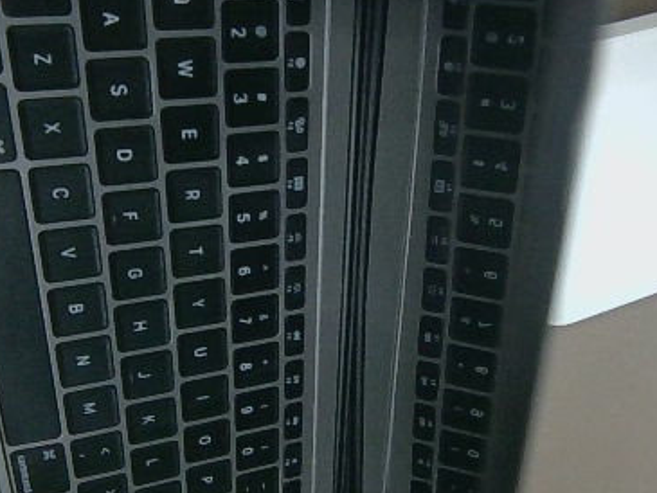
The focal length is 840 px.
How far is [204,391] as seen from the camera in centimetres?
29.8

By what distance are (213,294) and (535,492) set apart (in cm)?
21.8

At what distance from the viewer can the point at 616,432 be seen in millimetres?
415

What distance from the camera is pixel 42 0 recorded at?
8.87 inches

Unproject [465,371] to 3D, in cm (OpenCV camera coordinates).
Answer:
(5.6, 5.1, 33.7)

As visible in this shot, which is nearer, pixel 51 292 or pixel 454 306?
pixel 51 292

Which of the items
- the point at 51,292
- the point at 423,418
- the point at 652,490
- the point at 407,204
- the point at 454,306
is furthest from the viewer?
the point at 652,490

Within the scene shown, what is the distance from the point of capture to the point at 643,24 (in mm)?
303

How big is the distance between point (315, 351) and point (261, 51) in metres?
0.11

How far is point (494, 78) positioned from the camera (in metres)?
0.29

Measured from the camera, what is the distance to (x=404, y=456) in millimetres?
352

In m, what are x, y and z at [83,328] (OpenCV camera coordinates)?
(-0.078, 0.026, 0.269)

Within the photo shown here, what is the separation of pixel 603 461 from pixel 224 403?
8.70 inches

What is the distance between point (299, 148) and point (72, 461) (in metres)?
0.13

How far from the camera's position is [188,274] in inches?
10.89

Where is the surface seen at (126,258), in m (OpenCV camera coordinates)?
(-0.064, 0.004, 0.265)

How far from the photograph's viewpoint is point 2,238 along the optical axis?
0.808 feet

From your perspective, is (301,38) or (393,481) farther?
(393,481)

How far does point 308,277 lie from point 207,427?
6.7cm

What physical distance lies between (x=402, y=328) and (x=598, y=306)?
8.9 cm

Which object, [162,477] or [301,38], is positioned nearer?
[301,38]

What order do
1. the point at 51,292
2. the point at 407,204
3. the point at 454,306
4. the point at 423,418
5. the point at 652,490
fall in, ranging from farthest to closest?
1. the point at 652,490
2. the point at 423,418
3. the point at 454,306
4. the point at 407,204
5. the point at 51,292

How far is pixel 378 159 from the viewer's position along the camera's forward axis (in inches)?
11.33
